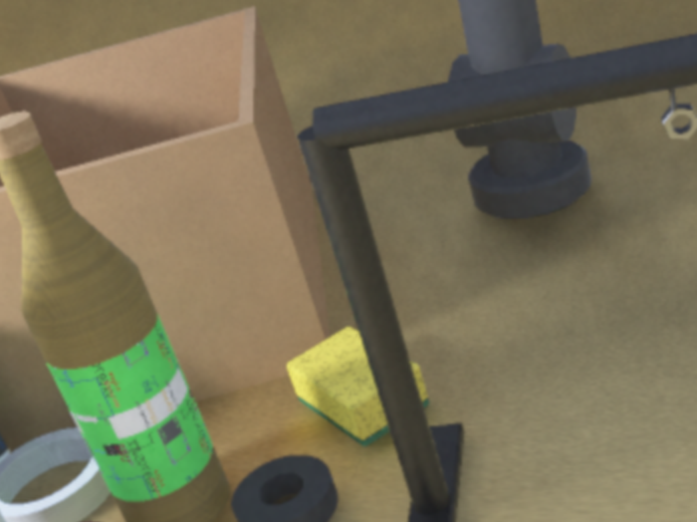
Of the point at (x=601, y=326) and the point at (x=35, y=257), which sits deeper in the scene?
=> point at (x=601, y=326)
Roughly how far is the bottle @ (x=107, y=350) from the point at (x=79, y=496) in the actual scene (cm)?
=> 17.1
Roughly how far is the point at (x=571, y=175) from the point at (x=109, y=342) in the actual scene (cm)?
=> 51.3
what's the real distance the point at (x=175, y=9) to the point at (x=59, y=157)
Use cm.
=> 131.9
How far does the point at (x=571, y=175) lie from the point of view of this shot (cm)?
=> 96.6
How far off is the point at (x=35, y=257) from the point at (x=601, y=326) (cm)?
=> 42.7
